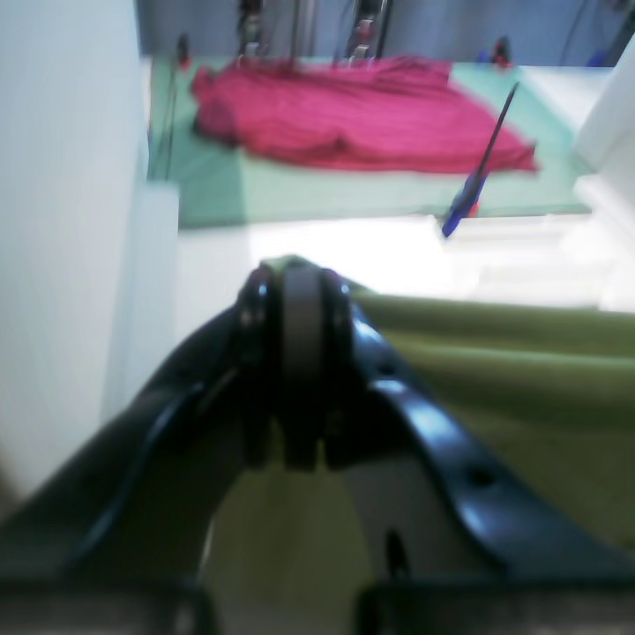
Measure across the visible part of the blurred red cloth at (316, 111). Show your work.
Real size ≈ 62.7 cm
Edge pixels: (197, 107), (496, 118)
Size in pixels = √((496 - 197)² + (118 - 107)²) = 299 px
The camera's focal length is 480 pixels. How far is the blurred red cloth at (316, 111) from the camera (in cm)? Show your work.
Depth = focal length · real size / size in pixels = 480 · 62.7 / 299 = 100.7 cm
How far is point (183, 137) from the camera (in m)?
0.939
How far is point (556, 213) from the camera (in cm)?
82.4
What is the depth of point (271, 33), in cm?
123.8
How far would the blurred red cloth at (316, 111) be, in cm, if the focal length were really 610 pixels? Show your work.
Depth = focal length · real size / size in pixels = 610 · 62.7 / 299 = 127.9 cm
